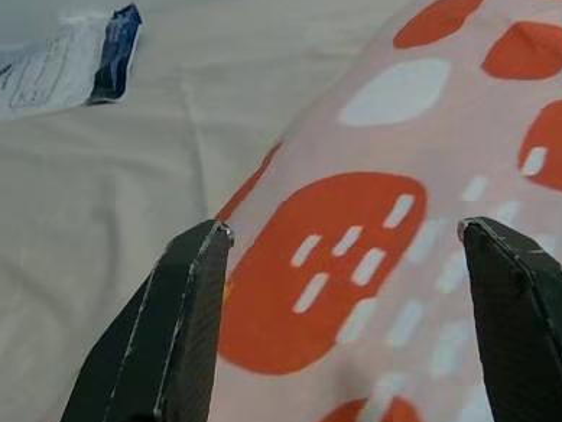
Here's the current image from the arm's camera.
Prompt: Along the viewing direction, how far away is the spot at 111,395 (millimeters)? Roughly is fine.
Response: 69

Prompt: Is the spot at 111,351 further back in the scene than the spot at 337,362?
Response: Nope

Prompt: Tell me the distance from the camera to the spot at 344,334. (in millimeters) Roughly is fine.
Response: 165

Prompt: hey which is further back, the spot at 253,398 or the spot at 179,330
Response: spot at 253,398

